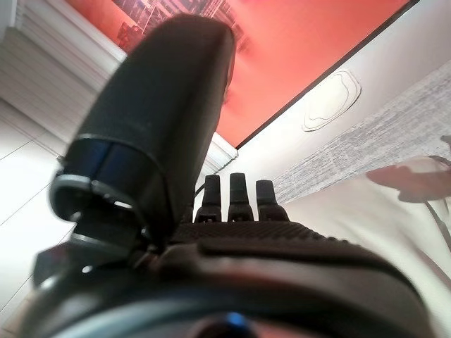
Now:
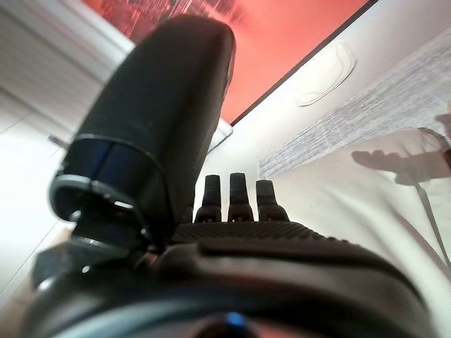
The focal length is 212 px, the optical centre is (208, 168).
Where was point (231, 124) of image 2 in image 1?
[236, 148]
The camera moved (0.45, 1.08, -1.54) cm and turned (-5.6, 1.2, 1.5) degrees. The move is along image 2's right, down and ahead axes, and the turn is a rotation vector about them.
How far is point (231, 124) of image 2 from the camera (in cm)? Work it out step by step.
In image 1: (236, 148)
Lens distortion: small
Without the rotation = (236, 148) rotated by (5.6, -1.2, -1.5) degrees = (231, 126)
Shift in y = 126 - 124 = 2 px, too small to triangulate
Estimated depth ≈ 302.5 cm
